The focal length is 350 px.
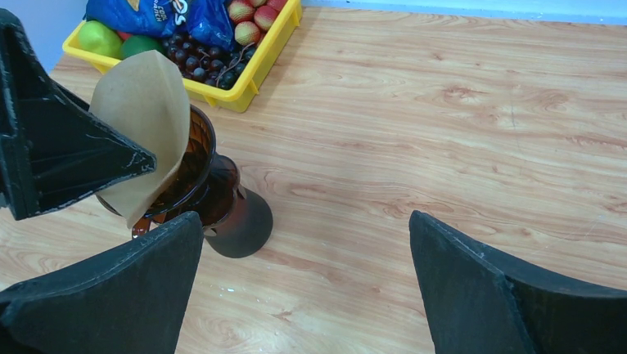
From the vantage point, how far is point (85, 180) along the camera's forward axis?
0.208 metres

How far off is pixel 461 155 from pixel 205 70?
394 mm

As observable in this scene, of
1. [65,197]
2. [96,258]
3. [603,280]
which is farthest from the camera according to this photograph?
[603,280]

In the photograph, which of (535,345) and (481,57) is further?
(481,57)

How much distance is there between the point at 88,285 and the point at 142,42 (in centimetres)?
59.8

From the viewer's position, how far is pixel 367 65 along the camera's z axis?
1.784 feet

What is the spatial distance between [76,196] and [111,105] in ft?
0.224

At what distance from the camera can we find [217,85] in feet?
1.676

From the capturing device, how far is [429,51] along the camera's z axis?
53.6 centimetres

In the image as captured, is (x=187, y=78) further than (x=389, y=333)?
Yes

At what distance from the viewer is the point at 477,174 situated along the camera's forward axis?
44.2 cm

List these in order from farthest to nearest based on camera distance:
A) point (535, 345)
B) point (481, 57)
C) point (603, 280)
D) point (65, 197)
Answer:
point (481, 57) → point (603, 280) → point (65, 197) → point (535, 345)

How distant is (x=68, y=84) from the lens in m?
0.645

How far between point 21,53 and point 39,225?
0.480m

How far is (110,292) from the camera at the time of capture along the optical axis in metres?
0.081

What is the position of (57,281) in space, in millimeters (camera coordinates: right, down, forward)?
(-56, 23, 75)

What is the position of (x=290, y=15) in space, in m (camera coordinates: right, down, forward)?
(-0.037, -0.261, 0.566)

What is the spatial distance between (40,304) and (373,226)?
398mm

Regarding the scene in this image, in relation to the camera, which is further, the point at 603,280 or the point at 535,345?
the point at 603,280

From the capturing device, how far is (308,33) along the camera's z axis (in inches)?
23.44

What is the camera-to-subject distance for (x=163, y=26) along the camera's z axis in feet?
1.819

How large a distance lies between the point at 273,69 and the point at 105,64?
278mm

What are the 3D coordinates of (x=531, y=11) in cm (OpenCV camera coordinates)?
(33.1, -25.2, 53.5)
